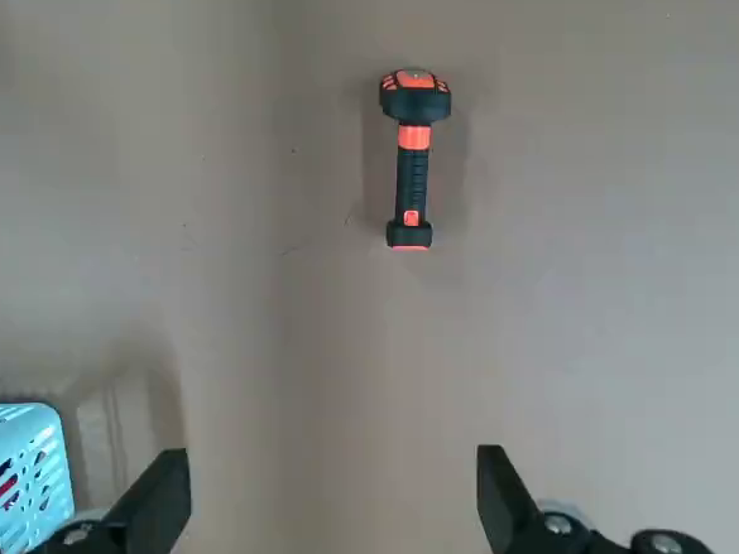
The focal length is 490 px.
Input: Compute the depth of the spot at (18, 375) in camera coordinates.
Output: 0.600m.
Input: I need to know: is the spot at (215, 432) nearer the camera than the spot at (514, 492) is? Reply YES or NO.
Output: NO.
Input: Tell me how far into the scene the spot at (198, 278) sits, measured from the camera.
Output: 0.580m.
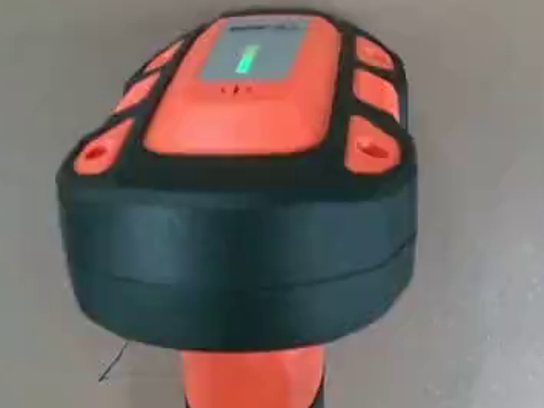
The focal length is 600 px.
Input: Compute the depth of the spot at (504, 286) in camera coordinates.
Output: 0.185m.
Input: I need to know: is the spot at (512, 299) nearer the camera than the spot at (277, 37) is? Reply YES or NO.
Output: NO.
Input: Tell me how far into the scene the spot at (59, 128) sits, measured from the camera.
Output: 0.184m.
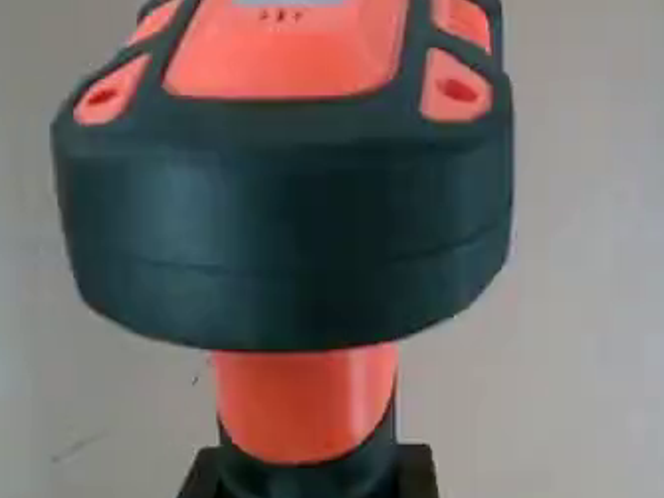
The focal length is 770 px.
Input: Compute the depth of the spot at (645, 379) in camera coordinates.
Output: 0.362m.
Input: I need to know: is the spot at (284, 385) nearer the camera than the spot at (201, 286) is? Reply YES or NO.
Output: NO.
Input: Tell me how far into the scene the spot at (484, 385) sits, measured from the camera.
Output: 0.366m.
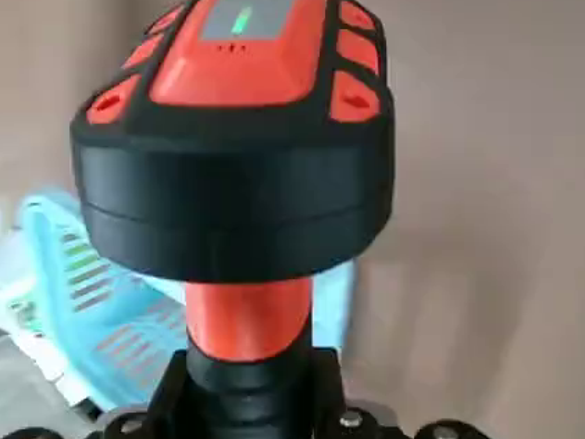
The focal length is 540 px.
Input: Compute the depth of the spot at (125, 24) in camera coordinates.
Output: 0.582m.
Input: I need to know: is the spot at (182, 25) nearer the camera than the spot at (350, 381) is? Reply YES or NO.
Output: YES.
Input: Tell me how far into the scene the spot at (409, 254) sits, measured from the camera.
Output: 0.475m.
